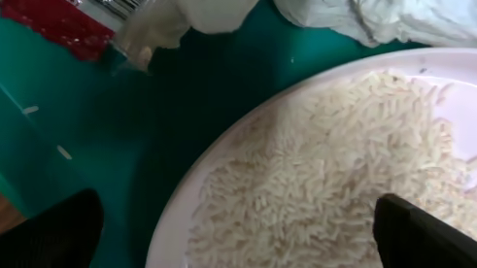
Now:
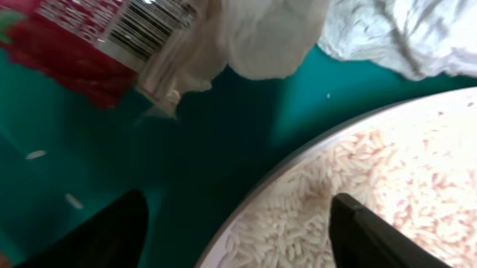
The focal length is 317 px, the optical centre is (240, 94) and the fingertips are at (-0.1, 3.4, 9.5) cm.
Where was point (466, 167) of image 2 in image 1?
[419, 130]
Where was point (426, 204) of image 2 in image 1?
[382, 163]
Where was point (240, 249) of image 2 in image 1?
[212, 200]
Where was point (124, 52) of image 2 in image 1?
[103, 14]
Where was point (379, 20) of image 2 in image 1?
out of view
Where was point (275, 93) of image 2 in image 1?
[242, 54]
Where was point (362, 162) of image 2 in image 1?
[322, 122]
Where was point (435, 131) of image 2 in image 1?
[390, 95]
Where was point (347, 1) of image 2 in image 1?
out of view
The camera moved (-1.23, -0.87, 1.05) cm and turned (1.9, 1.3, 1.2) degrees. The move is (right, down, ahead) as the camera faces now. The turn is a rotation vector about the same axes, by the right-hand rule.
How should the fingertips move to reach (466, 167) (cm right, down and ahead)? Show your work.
Same point in image 1: (419, 130)
Lens distortion: small
With the camera's turn undone = (419, 130) rotated by (-1.9, -1.3, -1.2) degrees = (411, 137)
Parallax in x = 411 - 466 = -55 px
Pixels from centre = 411 - 240 = 171 px
Depth = (focal length × move right - pixels from centre × move ahead) / parallax = (317 × (-1.23) - 171 × 1.05) / (-55) = (-389.91 - 179.55) / (-55) = -569.46 / (-55) = 10.4 cm
Right of the camera ≈ 7.6 cm
Down from the camera ≈ 2.4 cm
Offset = (right, down, depth) - fingertips = (7.6, 2.4, 10.4) - (-0.1, 3.4, 9.5) = (7.7, -1.0, 0.9) cm
If I closed now, would that point be between the fingertips? no
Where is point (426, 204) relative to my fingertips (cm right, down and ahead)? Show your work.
Same point in image 1: (382, 163)
Lens distortion: small
With the camera's turn undone = (382, 163) rotated by (-1.9, -1.3, -1.2) degrees = (376, 170)
Parallax in x = 376 - 426 = -50 px
Pixels from centre = 376 - 240 = 136 px
Depth = (focal length × move right - pixels from centre × move ahead) / parallax = (317 × (-1.23) - 136 × 1.05) / (-50) = (-389.91 - 142.8) / (-50) = -532.71 / (-50) = 10.7 cm
Right of the camera = (x - centre x) × depth / focal length = (426 - 240) × 10.7 / 317 = 6.3 cm
Down from the camera = (y - centre y) × depth / focal length = (204 - 94) × 10.7 / 317 = 3.7 cm
Offset = (right, down, depth) - fingertips = (6.3, 3.7, 10.7) - (-0.1, 3.4, 9.5) = (6.4, 0.3, 1.2) cm
If I closed now, would that point be between the fingertips? no
